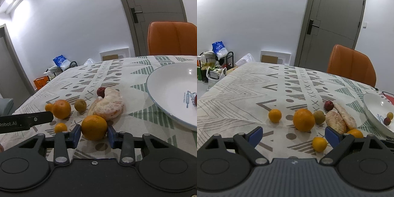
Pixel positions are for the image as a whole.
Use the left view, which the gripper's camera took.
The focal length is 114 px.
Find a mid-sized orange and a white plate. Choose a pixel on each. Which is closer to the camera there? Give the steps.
Mid-sized orange: at (94, 127), depth ≈ 13.2 cm
White plate: at (171, 84), depth ≈ 20.3 cm
Compare the depths: 13.2 < 20.3
Closer to the camera: mid-sized orange
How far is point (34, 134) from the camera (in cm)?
22.2
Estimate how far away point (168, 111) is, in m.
0.152
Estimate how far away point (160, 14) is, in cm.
99.2
